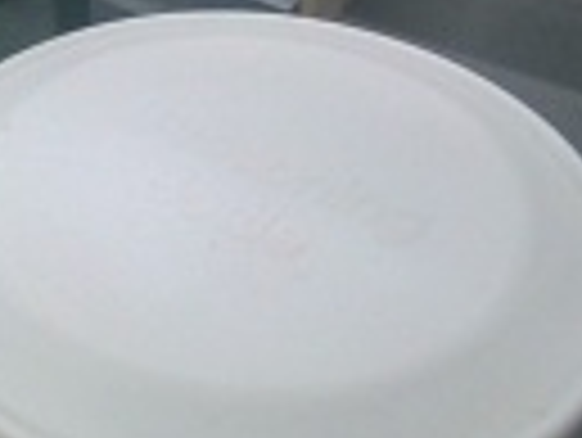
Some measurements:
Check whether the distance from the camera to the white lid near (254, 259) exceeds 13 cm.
nope
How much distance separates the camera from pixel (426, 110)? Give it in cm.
8.9 cm
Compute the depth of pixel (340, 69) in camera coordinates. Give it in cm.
9.2 cm
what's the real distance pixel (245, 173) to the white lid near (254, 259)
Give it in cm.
1.0 cm
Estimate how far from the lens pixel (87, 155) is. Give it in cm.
8.0 cm
